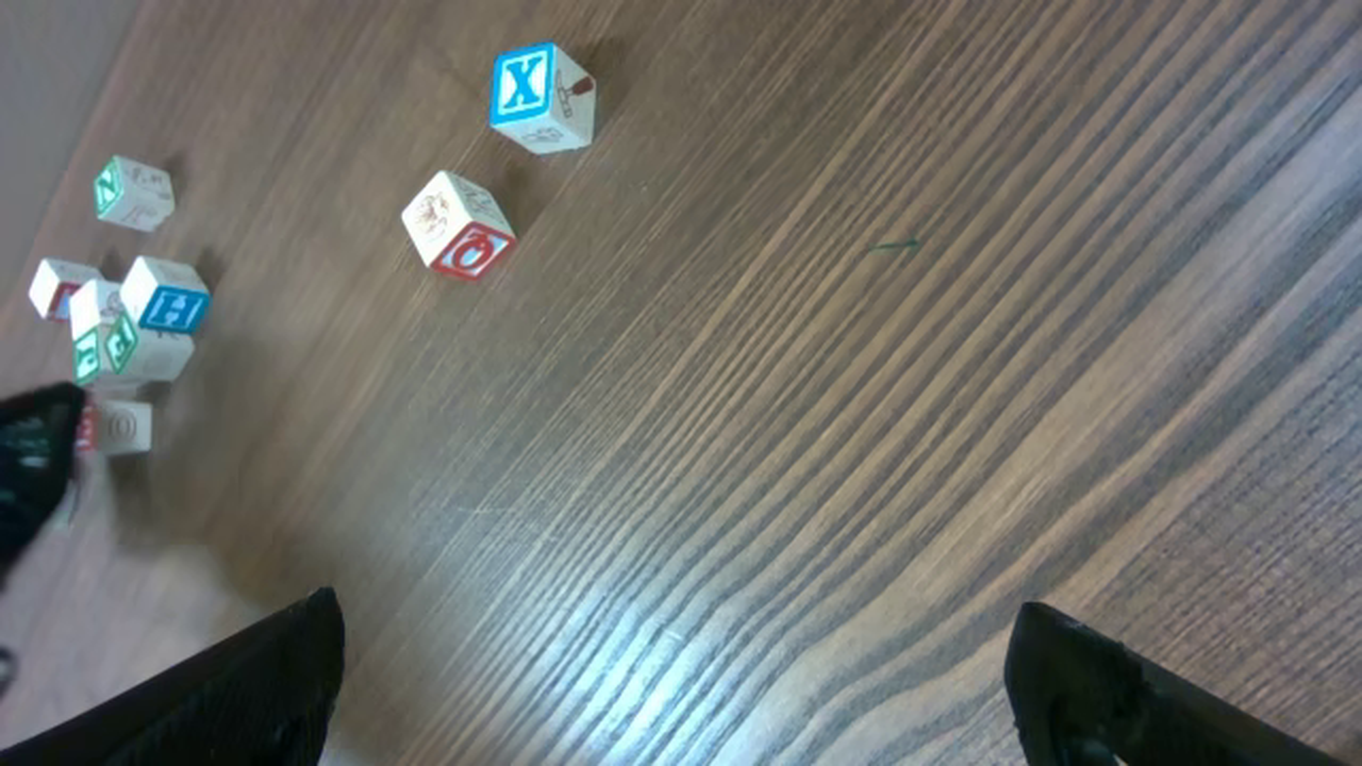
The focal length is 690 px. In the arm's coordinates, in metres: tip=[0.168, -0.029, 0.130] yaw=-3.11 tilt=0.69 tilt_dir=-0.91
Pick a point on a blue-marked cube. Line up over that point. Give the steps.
Blue-marked cube: pixel (541, 84)
Going straight down, the gripper lands at: (869, 536)
Error right in the picture ≈ -0.111 m
Error up in the picture ≈ 0.167 m
Picture right, in the arm's axes = (cos(yaw), sin(yaw)) = (cos(-3.11), sin(-3.11)) = (-1.000, -0.032)
Picture up, in the arm's axes = (-sin(yaw), cos(yaw)) = (0.032, -1.000)
Move = error right · picture right + error up · picture up = -0.111 · (-1.000, -0.032) + 0.167 · (0.032, -1.000) = (0.116, -0.163) m
New position = tip + move = (0.168, -0.029) + (0.116, -0.163) = (0.284, -0.192) m
Length of the move = √(0.116² + (-0.163)²) = 0.200 m
Already lined up (within 0.02 m)? 0.200 ≥ 0.02, so no
